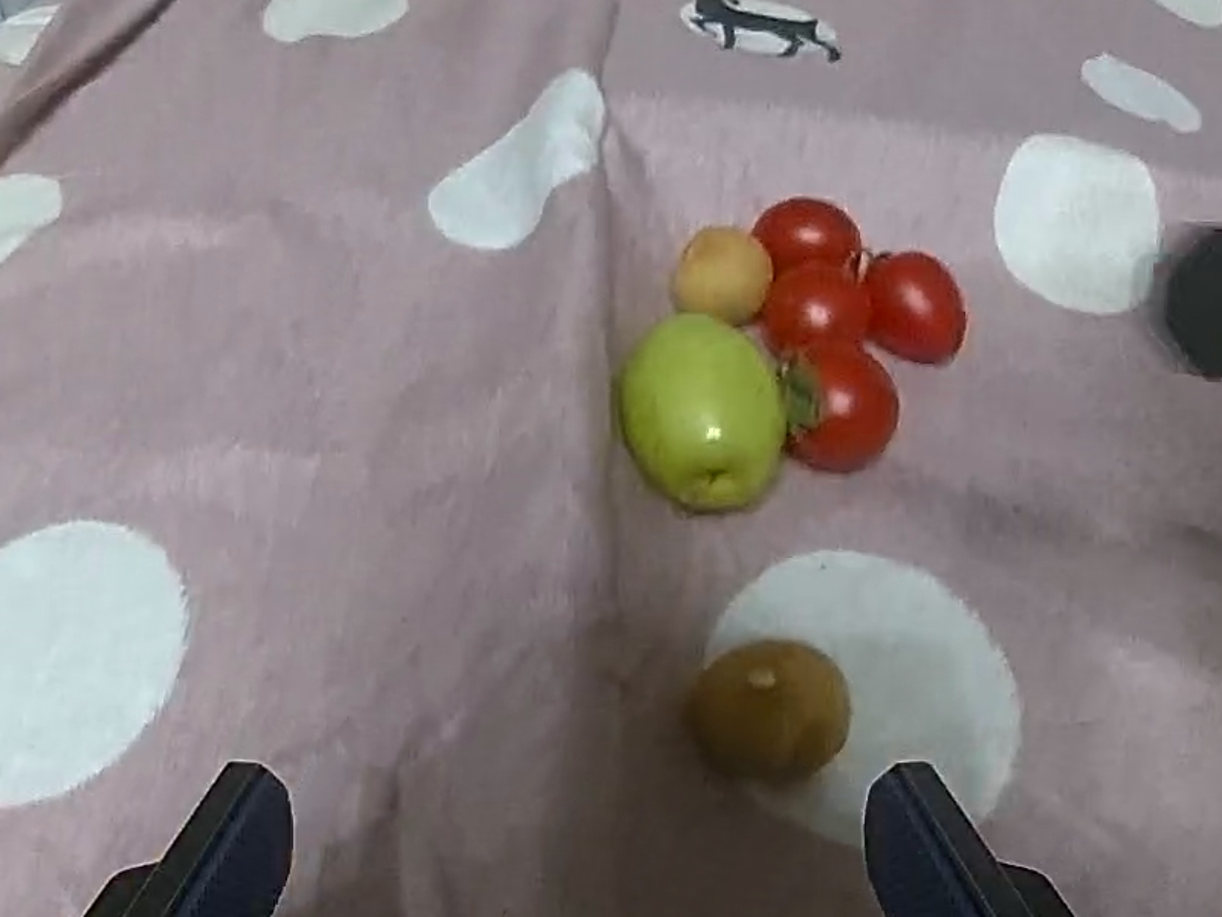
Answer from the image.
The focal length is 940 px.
Give me the depth of the small peach-coloured fruit. Use m. Roughly is fine. Answer in JSON.
=> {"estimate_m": 0.23}
Width of the brown kiwi please. Use m. Roughly is fine. Answer in JSON.
=> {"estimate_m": 0.03}
Between the green apple and the pink polka-dot cloth, which is at greater depth? Answer in JSON.
=> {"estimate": "pink polka-dot cloth"}
How far off is the brown kiwi from whoever took this picture? Use m. Roughly is fine. Answer in JSON.
=> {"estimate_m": 0.15}
